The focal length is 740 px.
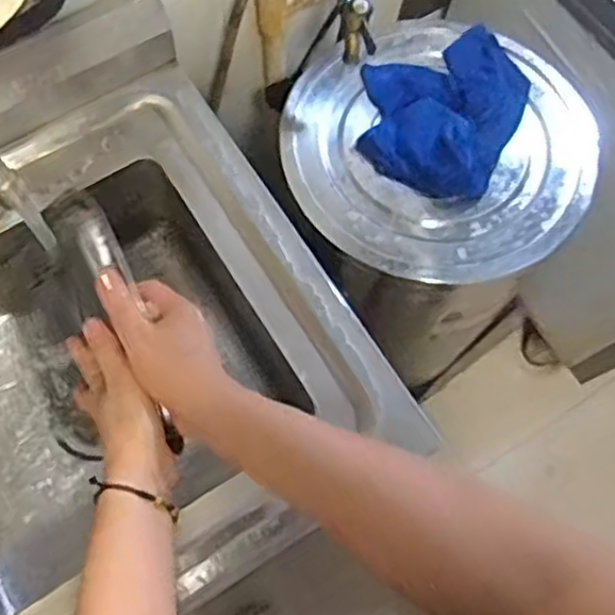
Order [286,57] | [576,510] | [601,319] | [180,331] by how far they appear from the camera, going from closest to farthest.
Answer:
[180,331] → [286,57] → [601,319] → [576,510]

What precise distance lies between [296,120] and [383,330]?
0.36 m

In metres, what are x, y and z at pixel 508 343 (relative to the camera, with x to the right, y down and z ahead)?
(0.358, 0.053, 1.428)

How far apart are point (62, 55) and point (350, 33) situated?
0.936ft

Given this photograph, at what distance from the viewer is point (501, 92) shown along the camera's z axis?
0.79 meters

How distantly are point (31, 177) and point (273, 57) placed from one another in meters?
0.34

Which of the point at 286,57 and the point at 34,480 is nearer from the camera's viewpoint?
the point at 34,480

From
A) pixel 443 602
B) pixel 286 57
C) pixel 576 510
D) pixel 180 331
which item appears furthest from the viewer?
pixel 576 510

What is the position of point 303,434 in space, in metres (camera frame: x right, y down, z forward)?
(-0.005, 0.071, 0.447)

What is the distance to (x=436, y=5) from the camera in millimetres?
1039

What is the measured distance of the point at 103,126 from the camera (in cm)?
70.3

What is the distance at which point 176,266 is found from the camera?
831mm

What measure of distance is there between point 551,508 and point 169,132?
103.1 cm

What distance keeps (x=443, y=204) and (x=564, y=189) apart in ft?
0.41

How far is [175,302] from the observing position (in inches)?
20.10

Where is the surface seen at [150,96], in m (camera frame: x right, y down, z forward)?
(-0.160, -0.216, 0.712)

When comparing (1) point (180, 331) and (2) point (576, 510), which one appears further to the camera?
(2) point (576, 510)

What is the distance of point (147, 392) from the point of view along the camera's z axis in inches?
18.73

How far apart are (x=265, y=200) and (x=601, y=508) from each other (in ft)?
3.40

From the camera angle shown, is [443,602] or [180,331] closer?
[443,602]

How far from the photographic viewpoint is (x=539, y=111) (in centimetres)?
81.9

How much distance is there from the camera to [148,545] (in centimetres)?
43.6

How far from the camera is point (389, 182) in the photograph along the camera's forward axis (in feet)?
2.54
